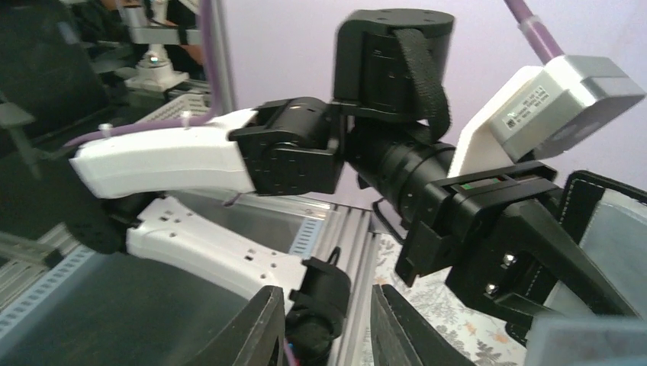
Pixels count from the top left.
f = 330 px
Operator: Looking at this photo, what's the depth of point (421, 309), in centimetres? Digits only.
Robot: 52.0
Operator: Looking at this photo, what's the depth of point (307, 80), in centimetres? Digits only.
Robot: 56.4
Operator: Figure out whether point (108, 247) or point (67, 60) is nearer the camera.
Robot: point (108, 247)
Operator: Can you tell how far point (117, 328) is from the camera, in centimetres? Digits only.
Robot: 47.9
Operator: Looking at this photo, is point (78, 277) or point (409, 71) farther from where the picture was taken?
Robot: point (78, 277)
